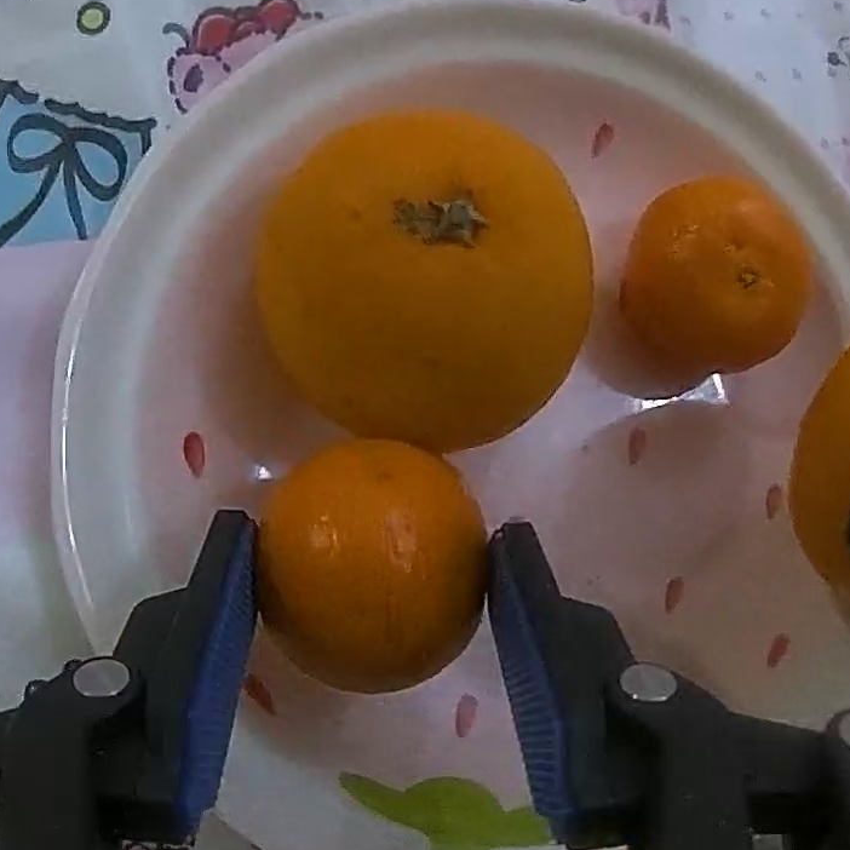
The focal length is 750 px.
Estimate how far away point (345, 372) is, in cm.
12.4
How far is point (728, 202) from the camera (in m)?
0.15
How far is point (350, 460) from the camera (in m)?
0.12
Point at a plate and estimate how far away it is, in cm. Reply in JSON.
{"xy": [395, 802], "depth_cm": 12.5}
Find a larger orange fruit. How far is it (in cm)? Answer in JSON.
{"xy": [421, 254], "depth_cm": 11.3}
